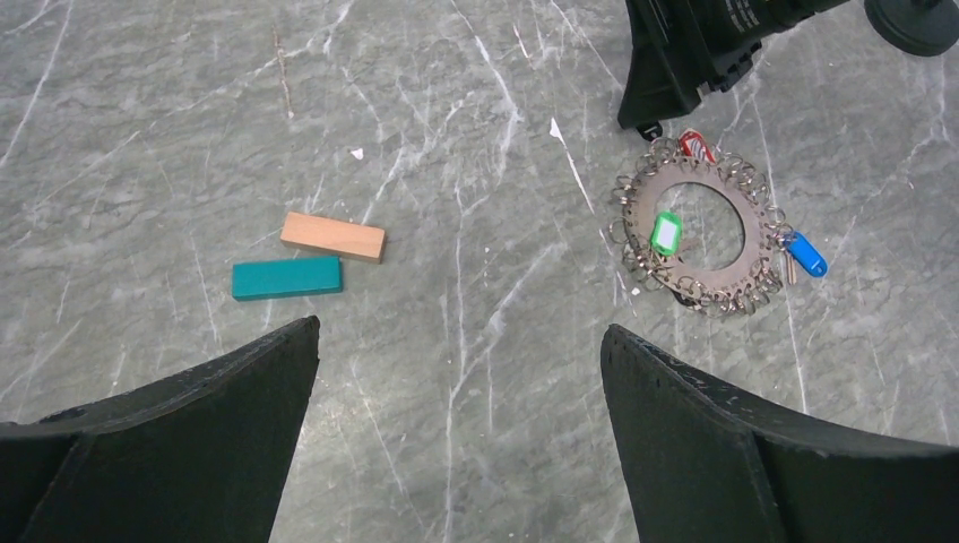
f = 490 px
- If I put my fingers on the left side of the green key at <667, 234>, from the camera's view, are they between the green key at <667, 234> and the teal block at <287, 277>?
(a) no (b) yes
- (b) yes
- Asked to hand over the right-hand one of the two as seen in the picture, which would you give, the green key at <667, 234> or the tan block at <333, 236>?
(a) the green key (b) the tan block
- (a) the green key
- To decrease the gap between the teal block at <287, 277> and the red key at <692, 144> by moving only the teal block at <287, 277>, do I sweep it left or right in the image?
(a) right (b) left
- (a) right
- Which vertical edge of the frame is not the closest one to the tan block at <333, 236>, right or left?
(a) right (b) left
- (a) right
